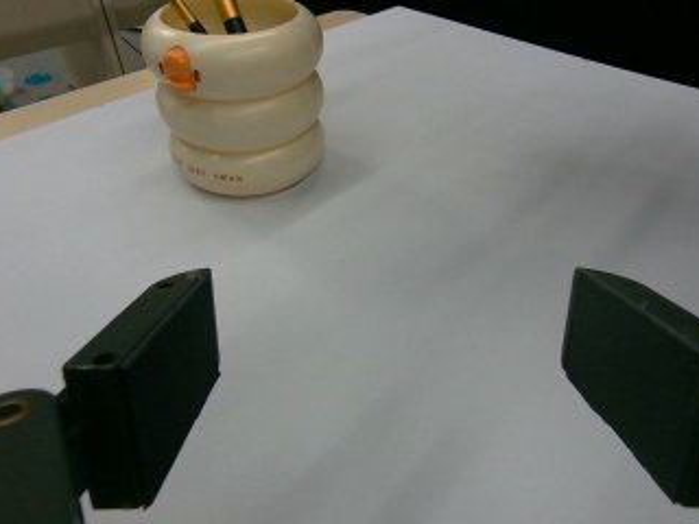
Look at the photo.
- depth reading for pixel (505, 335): 0.230 meters
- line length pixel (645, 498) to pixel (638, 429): 0.129 meters
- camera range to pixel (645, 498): 0.175 meters
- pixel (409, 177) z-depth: 0.325 meters
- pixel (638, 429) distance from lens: 0.079 meters
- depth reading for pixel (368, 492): 0.175 meters
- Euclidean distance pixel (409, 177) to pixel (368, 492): 0.210 meters
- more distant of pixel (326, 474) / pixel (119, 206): Pixel (119, 206)
